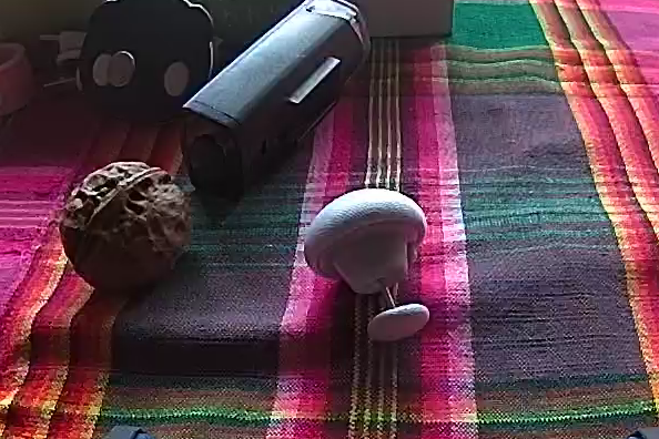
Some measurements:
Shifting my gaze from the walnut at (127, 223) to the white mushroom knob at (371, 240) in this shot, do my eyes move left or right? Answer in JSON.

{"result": "right"}

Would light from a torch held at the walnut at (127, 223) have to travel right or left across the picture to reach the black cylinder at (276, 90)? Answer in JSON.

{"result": "right"}

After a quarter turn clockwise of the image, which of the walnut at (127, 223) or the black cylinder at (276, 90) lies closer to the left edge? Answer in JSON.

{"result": "the walnut"}

